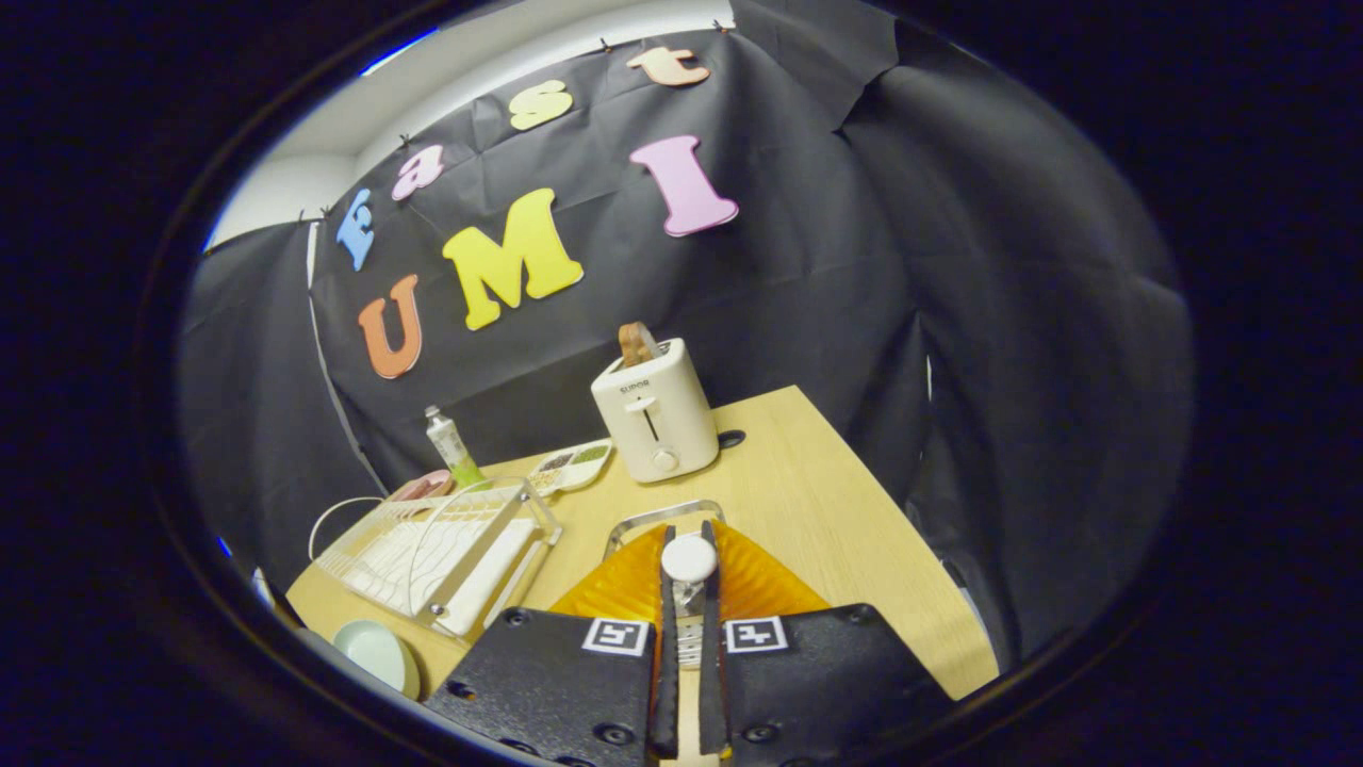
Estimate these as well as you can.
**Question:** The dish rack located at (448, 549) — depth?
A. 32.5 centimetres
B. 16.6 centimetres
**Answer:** A.

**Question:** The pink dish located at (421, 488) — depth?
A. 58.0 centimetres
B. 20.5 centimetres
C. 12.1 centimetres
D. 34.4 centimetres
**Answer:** A.

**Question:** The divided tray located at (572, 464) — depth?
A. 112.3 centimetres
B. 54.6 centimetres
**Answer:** B.

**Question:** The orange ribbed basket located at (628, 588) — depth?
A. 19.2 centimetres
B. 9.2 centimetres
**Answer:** B.

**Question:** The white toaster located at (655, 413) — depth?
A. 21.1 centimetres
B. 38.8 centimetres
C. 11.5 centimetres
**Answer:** B.

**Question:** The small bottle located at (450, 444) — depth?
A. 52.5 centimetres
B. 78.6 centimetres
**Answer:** A.

